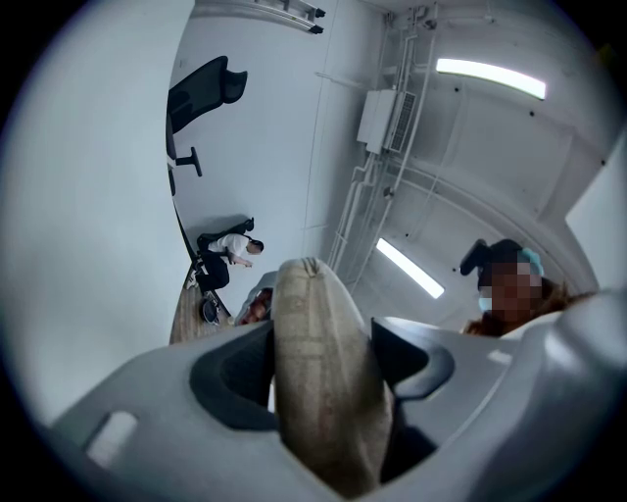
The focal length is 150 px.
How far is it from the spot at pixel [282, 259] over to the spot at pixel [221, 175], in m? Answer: Roughly 1.799 m.
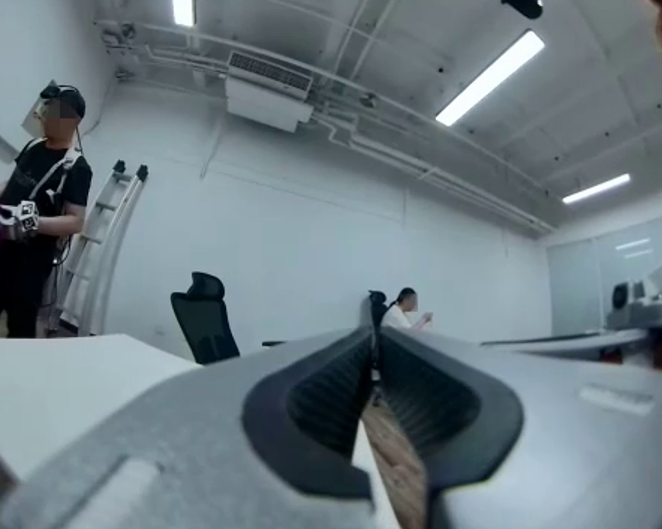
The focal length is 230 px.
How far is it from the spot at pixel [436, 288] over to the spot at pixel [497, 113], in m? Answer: Roughly 2.456 m.
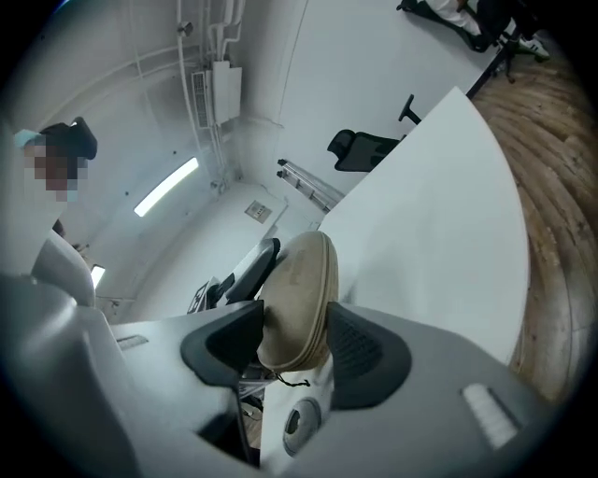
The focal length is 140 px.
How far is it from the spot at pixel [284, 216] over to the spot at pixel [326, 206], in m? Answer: Roughly 1.042 m.
